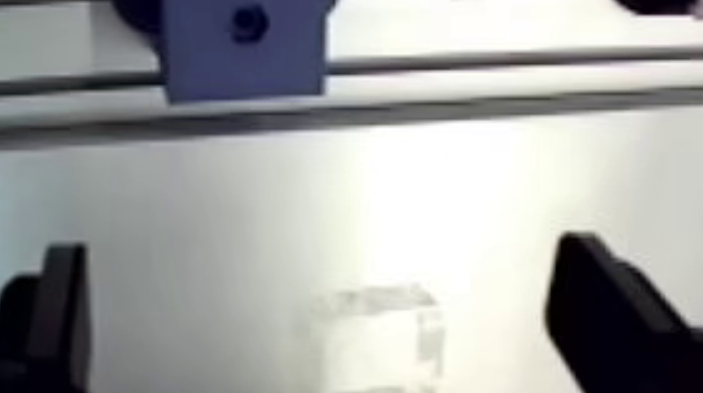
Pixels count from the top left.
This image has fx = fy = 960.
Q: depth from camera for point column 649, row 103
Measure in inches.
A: Around 22.8 inches.
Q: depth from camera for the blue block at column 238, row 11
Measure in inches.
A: Around 16.9 inches.
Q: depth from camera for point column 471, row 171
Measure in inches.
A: Around 22.2 inches.
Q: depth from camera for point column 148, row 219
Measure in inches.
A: Around 20.8 inches.
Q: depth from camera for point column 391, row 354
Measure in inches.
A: Around 24.2 inches.
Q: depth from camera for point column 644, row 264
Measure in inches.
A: Around 24.9 inches.
